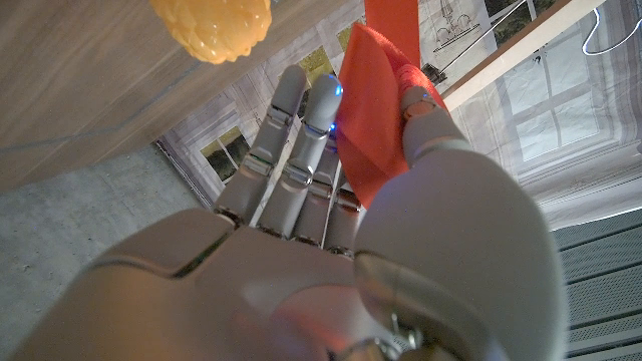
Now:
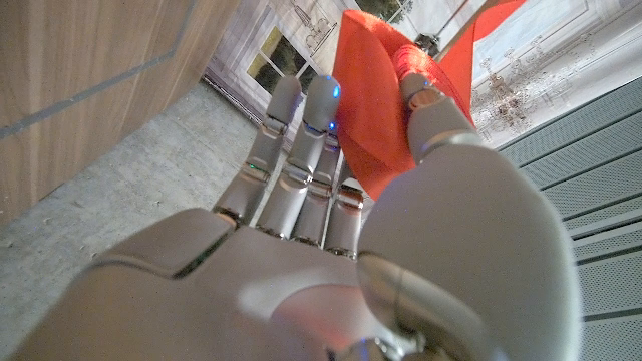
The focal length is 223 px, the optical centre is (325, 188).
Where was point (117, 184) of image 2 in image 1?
out of view
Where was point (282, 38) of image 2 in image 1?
[240, 136]
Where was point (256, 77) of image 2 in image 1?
[208, 157]
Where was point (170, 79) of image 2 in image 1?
[109, 143]
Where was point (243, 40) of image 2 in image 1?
[204, 126]
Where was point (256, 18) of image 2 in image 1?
[221, 115]
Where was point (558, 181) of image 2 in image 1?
hidden
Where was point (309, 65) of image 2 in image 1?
hidden
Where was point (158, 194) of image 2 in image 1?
[34, 255]
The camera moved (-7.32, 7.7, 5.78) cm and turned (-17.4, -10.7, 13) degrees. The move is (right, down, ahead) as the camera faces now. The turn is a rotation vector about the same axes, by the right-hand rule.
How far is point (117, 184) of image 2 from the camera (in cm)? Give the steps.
Match in image 1: out of view, so can't triangulate
Depth by eye ~ 49.0 cm
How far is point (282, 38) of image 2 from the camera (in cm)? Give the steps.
Match in image 1: (240, 136)
Lens distortion: small, but non-square pixels can throw off triangulation
Depth by eye ~ 64.6 cm
